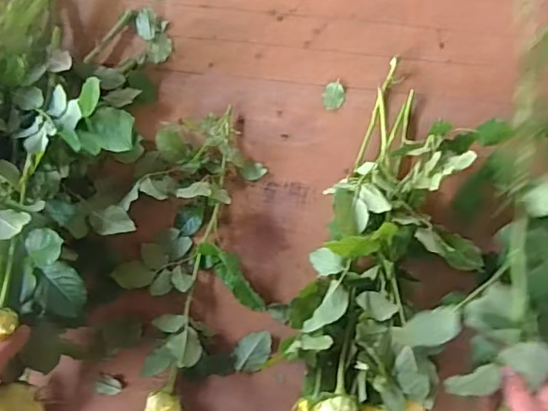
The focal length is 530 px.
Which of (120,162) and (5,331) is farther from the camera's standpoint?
(120,162)

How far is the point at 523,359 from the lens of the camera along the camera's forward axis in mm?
473

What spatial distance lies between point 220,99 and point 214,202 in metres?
0.15

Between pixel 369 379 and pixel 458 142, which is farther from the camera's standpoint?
pixel 458 142

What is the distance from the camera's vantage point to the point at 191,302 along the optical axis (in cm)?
59.1

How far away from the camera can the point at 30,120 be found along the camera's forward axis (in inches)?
22.89

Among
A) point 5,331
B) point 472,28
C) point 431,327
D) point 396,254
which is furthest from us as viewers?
point 472,28

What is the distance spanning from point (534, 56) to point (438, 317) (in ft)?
0.99

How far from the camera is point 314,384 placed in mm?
564

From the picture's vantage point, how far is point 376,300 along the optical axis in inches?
22.65

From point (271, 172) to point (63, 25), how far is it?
1.116 ft

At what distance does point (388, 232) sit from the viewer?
0.56 m

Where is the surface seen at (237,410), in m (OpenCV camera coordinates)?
(-0.042, 0.232, 0.575)

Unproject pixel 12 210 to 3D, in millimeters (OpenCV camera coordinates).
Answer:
(-274, 5, 524)

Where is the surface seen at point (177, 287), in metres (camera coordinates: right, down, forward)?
(-0.111, 0.093, 0.582)

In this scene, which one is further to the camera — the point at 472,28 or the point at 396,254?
the point at 472,28

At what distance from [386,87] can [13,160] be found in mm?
464

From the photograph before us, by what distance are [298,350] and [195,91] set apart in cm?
35.7

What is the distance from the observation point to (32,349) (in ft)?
1.60

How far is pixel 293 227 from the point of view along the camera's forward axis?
64.3 cm

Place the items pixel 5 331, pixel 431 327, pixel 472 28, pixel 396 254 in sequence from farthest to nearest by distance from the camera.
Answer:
1. pixel 472 28
2. pixel 396 254
3. pixel 431 327
4. pixel 5 331

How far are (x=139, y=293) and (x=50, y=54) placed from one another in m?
0.30

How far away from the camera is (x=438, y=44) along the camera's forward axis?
74.8 centimetres
